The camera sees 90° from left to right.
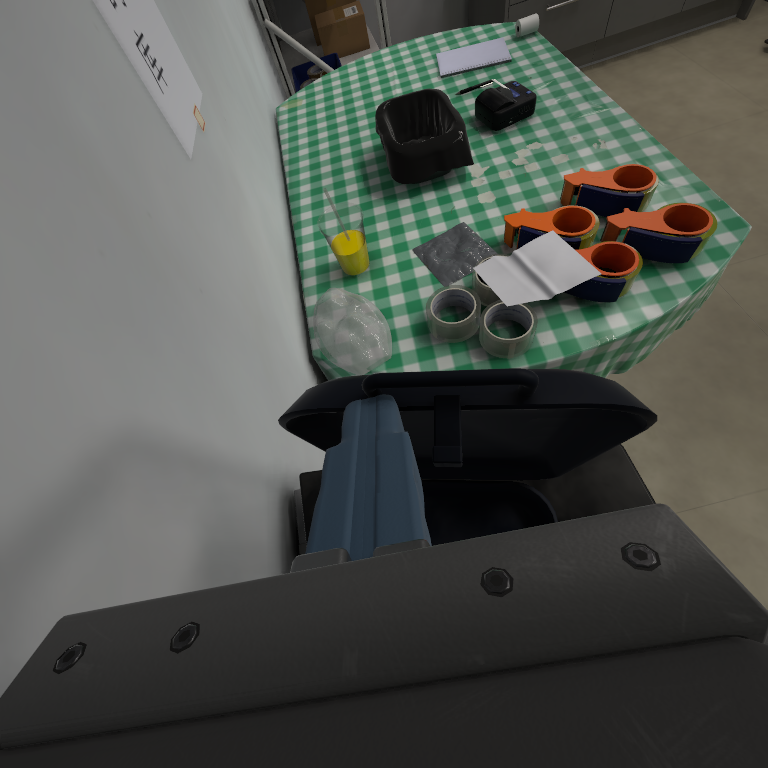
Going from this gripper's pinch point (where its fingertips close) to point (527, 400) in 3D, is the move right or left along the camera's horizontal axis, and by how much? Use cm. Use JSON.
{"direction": "right", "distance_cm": 5.8}

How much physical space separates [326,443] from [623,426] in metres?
0.163

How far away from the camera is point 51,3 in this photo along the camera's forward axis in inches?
11.19

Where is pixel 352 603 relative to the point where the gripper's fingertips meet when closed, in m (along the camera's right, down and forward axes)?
(-0.001, 0.020, -0.095)

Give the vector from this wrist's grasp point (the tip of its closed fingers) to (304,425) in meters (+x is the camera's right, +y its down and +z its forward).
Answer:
(-0.040, 0.009, 0.053)

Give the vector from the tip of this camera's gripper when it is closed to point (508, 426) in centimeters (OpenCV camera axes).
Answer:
(8.2, 1.3, 8.6)

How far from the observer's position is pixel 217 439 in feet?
1.108

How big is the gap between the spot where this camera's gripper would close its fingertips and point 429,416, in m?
0.079

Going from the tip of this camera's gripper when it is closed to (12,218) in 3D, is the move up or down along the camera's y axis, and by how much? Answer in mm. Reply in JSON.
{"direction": "up", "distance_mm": 101}

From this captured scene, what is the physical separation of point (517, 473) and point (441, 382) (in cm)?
24.9

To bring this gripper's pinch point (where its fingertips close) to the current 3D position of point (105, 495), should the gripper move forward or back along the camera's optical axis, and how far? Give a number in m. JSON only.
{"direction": "forward", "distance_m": 0.054}

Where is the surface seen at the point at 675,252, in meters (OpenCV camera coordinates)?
(0.512, -0.231, 0.668)

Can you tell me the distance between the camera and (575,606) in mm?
51

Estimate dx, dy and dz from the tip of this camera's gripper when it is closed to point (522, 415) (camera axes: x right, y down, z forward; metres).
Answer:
(0.082, 0.004, 0.062)

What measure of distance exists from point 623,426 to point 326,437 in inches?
6.33

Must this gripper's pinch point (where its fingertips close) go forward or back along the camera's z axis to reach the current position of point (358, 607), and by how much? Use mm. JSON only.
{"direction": "back", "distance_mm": 95}

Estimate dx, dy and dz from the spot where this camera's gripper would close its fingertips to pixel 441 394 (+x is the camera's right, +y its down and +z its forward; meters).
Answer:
(0.027, -0.010, 0.000)

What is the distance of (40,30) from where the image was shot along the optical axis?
0.866 feet

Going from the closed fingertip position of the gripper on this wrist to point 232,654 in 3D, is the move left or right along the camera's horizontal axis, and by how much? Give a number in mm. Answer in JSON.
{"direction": "left", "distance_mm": 19}

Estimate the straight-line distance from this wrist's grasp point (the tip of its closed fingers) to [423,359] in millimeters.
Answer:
555
